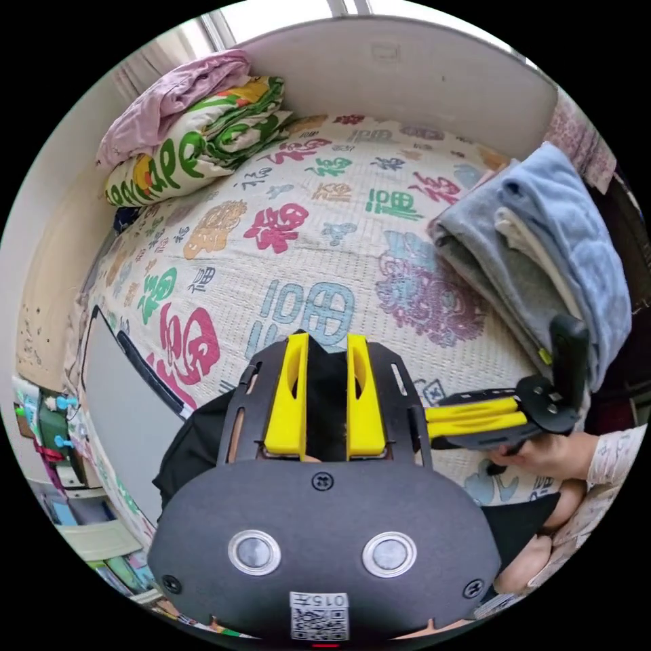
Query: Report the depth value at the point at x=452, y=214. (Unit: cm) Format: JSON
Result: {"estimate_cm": 18.4}
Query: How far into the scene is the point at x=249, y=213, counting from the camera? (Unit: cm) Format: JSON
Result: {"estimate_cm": 38.9}
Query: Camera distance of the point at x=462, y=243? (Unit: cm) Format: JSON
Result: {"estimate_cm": 20.4}
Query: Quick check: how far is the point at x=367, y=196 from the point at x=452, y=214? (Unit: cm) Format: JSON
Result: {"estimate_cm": 22.5}
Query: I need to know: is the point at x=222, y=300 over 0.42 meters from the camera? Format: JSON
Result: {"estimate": false}
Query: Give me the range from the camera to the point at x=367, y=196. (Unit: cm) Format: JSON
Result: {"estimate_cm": 34.2}
